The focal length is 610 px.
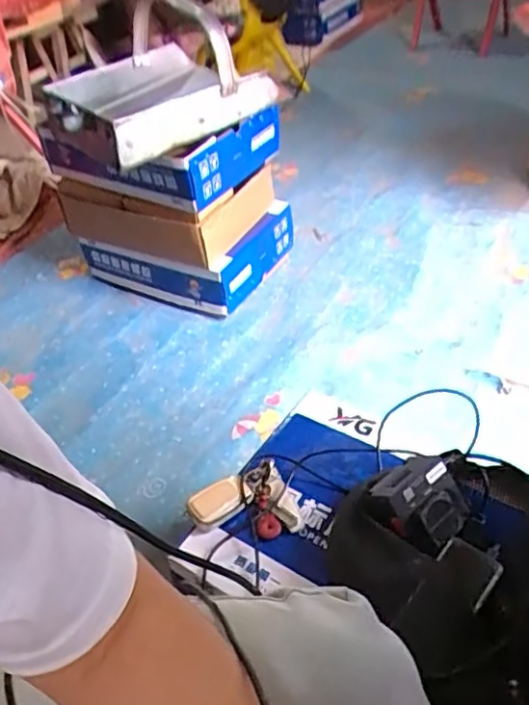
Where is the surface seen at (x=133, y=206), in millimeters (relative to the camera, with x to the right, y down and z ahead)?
(-259, -289, 1204)

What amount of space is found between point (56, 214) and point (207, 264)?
64.4cm

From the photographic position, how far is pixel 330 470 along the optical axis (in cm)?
68.9

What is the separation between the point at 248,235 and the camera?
1.285 meters

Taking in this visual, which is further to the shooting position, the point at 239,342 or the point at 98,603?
the point at 239,342

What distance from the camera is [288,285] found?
1359 mm

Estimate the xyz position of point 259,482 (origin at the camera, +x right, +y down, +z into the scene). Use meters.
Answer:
(-0.005, 0.142, 0.664)

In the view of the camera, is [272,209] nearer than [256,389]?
No

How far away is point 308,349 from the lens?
4.027ft

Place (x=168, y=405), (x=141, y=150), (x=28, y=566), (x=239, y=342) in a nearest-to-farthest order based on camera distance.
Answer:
(x=28, y=566)
(x=141, y=150)
(x=168, y=405)
(x=239, y=342)

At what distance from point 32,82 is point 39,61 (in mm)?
89

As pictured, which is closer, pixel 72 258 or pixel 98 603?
pixel 98 603

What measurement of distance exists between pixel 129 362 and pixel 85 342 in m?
0.141

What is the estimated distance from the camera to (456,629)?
1.683ft

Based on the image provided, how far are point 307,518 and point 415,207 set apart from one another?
107.6 cm

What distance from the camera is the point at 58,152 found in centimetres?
123.1

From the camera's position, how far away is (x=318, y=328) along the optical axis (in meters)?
1.280

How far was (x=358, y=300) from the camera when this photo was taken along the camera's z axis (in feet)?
4.334

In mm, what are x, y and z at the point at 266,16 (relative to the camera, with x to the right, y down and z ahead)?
(6, -1110, 2019)

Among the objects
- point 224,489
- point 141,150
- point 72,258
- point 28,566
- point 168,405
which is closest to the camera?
point 28,566

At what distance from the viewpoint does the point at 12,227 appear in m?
1.589

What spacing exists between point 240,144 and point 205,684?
1.070m

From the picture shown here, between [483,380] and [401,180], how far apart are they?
0.732 metres
